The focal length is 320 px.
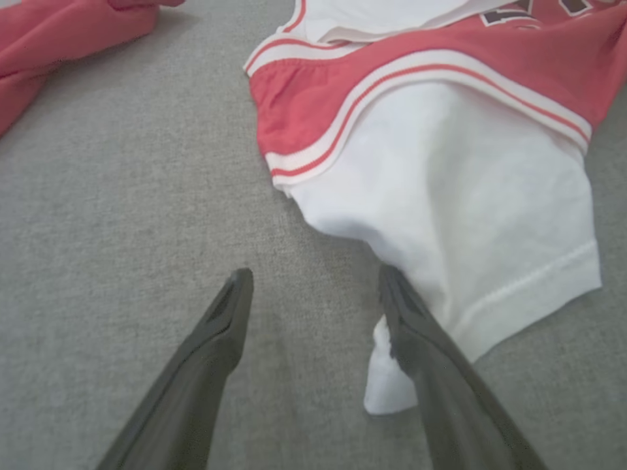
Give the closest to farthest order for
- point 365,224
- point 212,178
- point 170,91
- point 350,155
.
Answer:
point 365,224 → point 350,155 → point 212,178 → point 170,91

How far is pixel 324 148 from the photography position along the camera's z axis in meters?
0.128

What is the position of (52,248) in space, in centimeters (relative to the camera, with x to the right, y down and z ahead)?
(-9.8, 0.5, 11.7)

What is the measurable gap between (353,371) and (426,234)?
0.049m

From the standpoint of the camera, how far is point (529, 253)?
0.110 metres

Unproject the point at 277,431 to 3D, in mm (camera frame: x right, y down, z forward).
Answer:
(-11, 58, 91)

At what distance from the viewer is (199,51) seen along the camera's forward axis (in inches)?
7.60

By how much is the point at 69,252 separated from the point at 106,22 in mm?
136

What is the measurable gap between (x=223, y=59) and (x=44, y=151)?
0.104 meters

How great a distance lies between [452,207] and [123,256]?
118 mm

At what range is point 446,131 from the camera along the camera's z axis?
0.105 m

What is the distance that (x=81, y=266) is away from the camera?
0.114 m

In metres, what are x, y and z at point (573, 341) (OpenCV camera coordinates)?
(0.090, 0.037, 0.106)

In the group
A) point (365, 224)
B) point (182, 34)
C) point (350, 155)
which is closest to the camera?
point (365, 224)

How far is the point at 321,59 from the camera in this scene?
0.166 meters

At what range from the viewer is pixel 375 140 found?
0.109m

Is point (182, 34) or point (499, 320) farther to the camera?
point (182, 34)

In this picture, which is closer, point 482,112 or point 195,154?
point 482,112

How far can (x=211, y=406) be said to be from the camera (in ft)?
0.224

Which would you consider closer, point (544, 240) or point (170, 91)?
point (544, 240)

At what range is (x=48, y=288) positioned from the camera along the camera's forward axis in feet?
0.359

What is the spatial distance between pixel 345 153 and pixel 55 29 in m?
0.165

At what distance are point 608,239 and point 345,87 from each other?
0.404 feet
